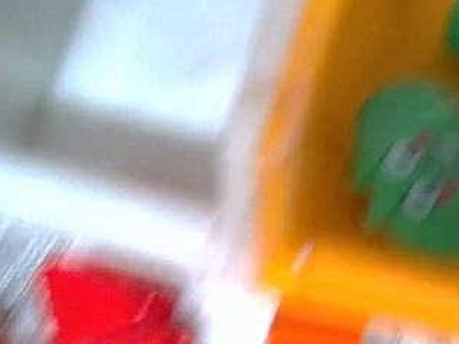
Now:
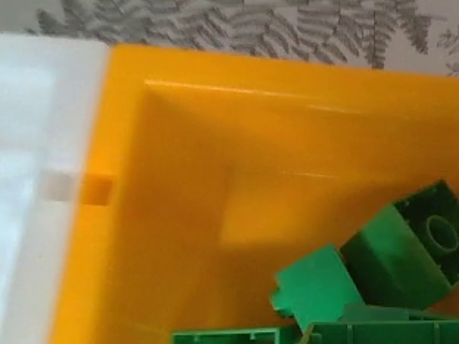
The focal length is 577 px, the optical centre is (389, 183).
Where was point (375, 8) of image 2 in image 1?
out of view
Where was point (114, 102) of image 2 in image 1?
out of view
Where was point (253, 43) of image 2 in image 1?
out of view
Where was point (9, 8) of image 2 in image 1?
out of view
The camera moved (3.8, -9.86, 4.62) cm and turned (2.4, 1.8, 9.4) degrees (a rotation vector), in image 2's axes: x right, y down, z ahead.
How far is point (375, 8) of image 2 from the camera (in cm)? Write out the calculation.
Match in image 1: out of view, so can't triangulate
Depth ≈ 22.0 cm
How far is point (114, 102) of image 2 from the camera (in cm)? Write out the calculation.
Match in image 1: out of view, so can't triangulate
Depth ≈ 12.7 cm
